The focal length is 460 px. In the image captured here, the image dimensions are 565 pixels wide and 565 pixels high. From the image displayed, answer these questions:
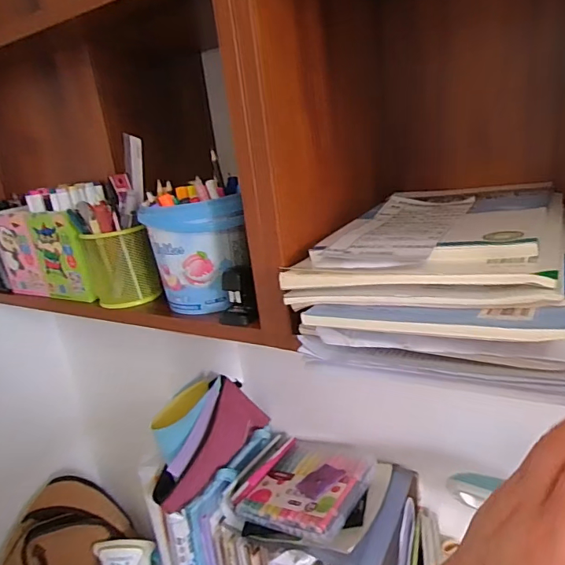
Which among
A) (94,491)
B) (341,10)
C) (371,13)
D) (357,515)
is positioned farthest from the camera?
(94,491)

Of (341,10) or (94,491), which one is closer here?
(341,10)

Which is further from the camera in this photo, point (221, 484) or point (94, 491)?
point (94, 491)

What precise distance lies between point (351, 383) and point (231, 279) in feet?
1.902

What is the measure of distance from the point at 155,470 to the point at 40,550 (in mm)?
337

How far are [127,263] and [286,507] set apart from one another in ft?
1.545

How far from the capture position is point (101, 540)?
0.922 metres

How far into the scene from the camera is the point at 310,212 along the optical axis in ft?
1.559

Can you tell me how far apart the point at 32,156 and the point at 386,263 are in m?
0.627

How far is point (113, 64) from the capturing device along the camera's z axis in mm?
597

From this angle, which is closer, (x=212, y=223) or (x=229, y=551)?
(x=212, y=223)

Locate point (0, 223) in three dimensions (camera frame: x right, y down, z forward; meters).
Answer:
(-0.426, -0.090, 0.700)

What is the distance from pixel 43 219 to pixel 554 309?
612mm

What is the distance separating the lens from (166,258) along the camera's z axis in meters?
0.527

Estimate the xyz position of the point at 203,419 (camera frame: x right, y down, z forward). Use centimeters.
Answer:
(-13.3, 23.1, 77.9)

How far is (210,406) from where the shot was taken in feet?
2.608

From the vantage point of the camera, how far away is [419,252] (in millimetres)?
367

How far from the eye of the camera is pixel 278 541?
76.3 cm

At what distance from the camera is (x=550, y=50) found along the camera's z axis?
1.660 feet

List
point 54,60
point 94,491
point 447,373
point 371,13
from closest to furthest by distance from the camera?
point 447,373 → point 371,13 → point 54,60 → point 94,491

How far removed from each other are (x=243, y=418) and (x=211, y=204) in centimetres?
51.9

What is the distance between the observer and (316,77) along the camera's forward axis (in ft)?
1.511

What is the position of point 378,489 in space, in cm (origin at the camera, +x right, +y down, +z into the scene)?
(15.8, 34.3, 76.7)
